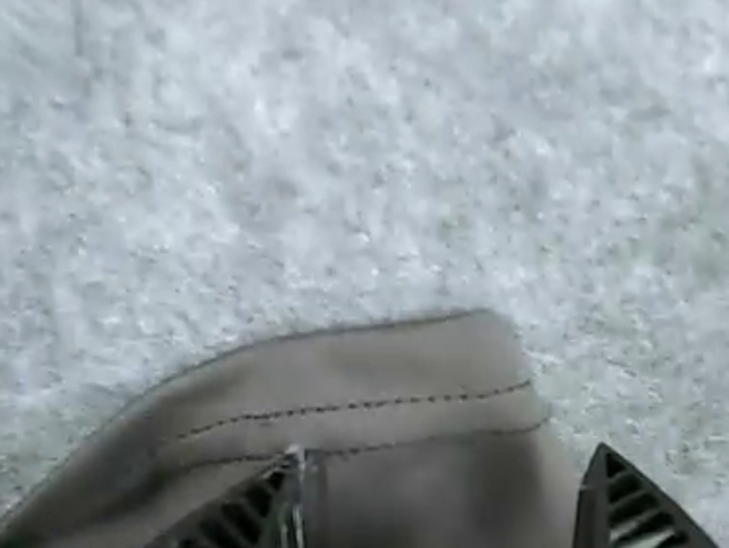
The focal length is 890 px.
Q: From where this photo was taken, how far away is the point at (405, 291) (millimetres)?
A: Close to 147 millimetres.
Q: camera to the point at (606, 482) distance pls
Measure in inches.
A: Around 4.6 inches.
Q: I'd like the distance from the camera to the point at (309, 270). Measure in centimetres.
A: Somewhere near 14.5 centimetres.
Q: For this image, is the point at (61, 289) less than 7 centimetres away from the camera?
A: No.
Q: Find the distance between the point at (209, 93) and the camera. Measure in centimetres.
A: It's 13.5 centimetres away.
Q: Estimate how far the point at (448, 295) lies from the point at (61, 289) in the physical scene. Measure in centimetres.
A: About 6.3 centimetres, straight-line.
